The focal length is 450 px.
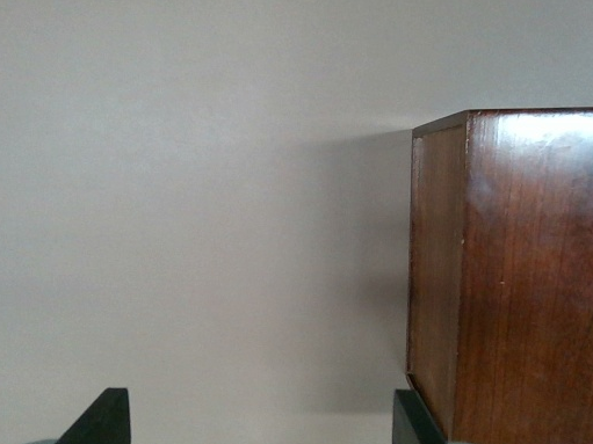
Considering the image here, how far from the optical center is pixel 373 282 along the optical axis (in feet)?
2.04

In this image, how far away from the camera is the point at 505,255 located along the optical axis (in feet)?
1.31

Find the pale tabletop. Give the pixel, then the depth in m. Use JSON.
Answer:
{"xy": [146, 193], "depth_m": 0.618}

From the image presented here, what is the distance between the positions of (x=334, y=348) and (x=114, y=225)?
356mm

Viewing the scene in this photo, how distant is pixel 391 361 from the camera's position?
25.00 inches

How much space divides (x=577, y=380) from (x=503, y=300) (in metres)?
0.11

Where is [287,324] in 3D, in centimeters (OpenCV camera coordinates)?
(-1.3, 14.5, 63.4)

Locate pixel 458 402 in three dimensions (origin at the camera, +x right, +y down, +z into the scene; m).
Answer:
(0.154, 0.171, 0.418)

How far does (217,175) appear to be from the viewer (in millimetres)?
612

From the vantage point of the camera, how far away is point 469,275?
403 mm

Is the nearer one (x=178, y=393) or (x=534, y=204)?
(x=534, y=204)

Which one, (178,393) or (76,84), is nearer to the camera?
(76,84)

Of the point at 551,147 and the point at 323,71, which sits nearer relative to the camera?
the point at 551,147

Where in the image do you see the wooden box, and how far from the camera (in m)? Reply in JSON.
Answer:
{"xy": [541, 297], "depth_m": 0.404}

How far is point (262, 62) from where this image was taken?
0.59 meters

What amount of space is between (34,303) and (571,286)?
0.68m

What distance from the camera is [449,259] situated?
0.43 meters

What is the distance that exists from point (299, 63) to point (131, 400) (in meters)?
0.54

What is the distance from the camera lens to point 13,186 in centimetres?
62.2
